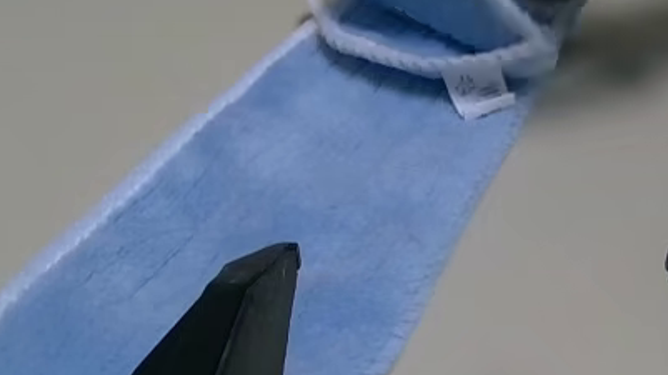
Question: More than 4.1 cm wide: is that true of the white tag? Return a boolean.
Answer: false

